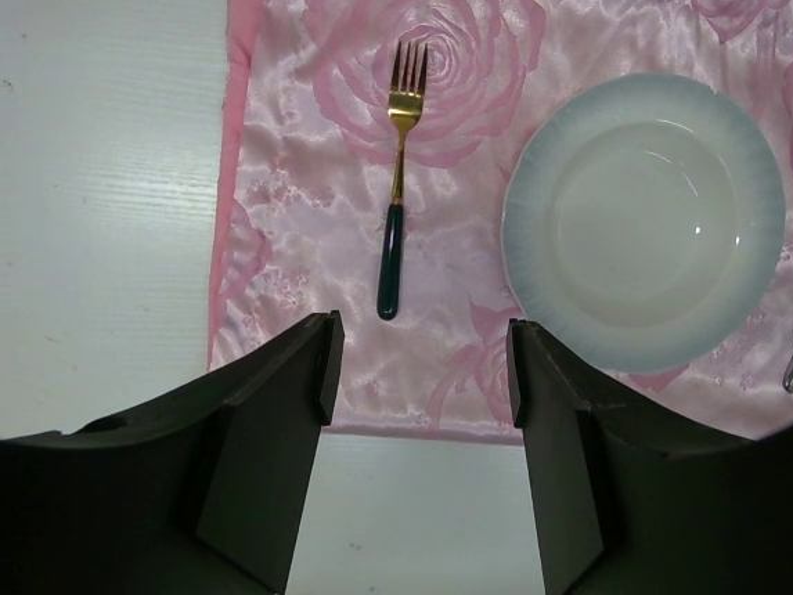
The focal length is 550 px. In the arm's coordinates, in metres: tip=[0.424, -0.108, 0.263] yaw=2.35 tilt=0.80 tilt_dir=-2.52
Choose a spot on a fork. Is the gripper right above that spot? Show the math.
Fork: pixel (410, 65)
Spot straight below the gripper: (383, 257)
Error right in the image ≈ 0.019 m
Error up in the image ≈ 0.132 m
Image right, in the arm's axes = (cos(yaw), sin(yaw)) = (cos(2.35), sin(2.35)) = (-0.703, 0.711)
Image up, in the arm's axes = (-sin(yaw), cos(yaw)) = (-0.711, -0.703)
Move = error right × image right + error up × image up = 0.019 × (-0.703, 0.711) + 0.132 × (-0.711, -0.703) = (-0.107, -0.079) m
New position = tip + move = (0.424, -0.108) + (-0.107, -0.079) = (0.317, -0.187) m
Distance to move = √((-0.107)² + (-0.079)²) = 0.133 m
Lined up (within 0.02 m)? 0.133 ≥ 0.02, so no
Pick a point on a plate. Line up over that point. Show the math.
Plate: pixel (644, 224)
Spot straight below the gripper: (383, 257)
Error right in the image ≈ 0.196 m
Error up in the image ≈ 0.024 m
Image right, in the arm's axes = (cos(yaw), sin(yaw)) = (cos(2.35), sin(2.35)) = (-0.703, 0.711)
Image up, in the arm's axes = (-sin(yaw), cos(yaw)) = (-0.711, -0.703)
Move = error right × image right + error up × image up = 0.196 × (-0.703, 0.711) + 0.024 × (-0.711, -0.703) = (-0.155, 0.122) m
New position = tip + move = (0.424, -0.108) + (-0.155, 0.122) = (0.269, 0.014) m
Distance to move = √((-0.155)² + 0.122²) = 0.197 m
Already lined up (within 0.02 m)? 0.197 ≥ 0.02, so no
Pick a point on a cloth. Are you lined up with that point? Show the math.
Cloth: pixel (530, 17)
Spot straight below the gripper: (383, 257)
Error right in the image ≈ 0.103 m
Error up in the image ≈ 0.167 m
Image right, in the arm's axes = (cos(yaw), sin(yaw)) = (cos(2.35), sin(2.35)) = (-0.703, 0.711)
Image up, in the arm's axes = (-sin(yaw), cos(yaw)) = (-0.711, -0.703)
Move = error right × image right + error up × image up = 0.103 × (-0.703, 0.711) + 0.167 × (-0.711, -0.703) = (-0.191, -0.044) m
New position = tip + move = (0.424, -0.108) + (-0.191, -0.044) = (0.233, -0.152) m
Distance to move = √((-0.191)² + (-0.044)²) = 0.196 m
Lined up (within 0.02 m)? 0.196 ≥ 0.02, so no
